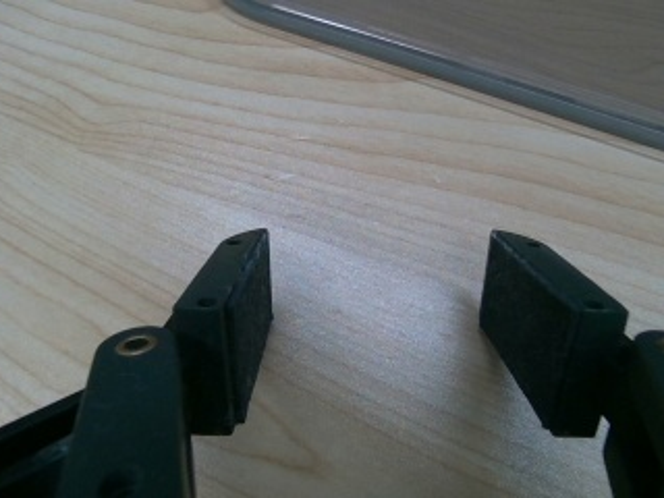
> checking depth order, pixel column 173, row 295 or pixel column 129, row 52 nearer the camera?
pixel column 173, row 295
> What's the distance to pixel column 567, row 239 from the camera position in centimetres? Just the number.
11.7
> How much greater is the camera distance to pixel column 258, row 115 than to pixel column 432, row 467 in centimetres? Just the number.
4.9
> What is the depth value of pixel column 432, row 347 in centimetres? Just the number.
10.4
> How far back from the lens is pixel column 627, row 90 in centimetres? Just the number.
14.1
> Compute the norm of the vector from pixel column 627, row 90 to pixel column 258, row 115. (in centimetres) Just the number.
11.8
